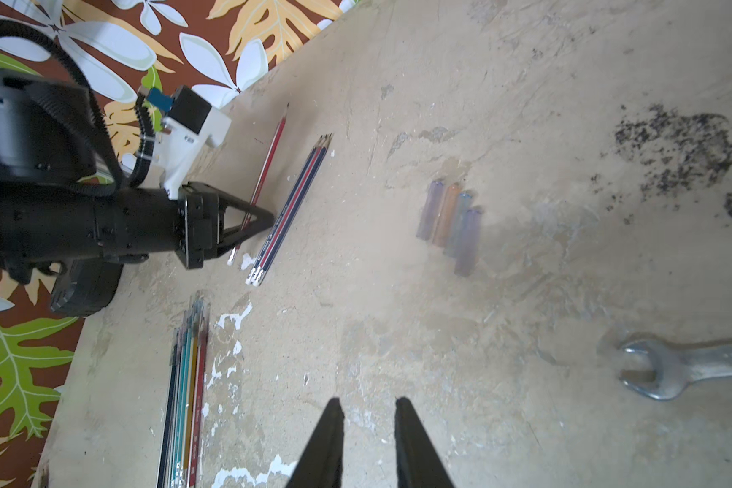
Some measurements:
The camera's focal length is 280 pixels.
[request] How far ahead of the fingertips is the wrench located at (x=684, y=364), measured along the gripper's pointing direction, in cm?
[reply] 3.8 cm.
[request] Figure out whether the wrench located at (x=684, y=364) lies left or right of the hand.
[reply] Right.
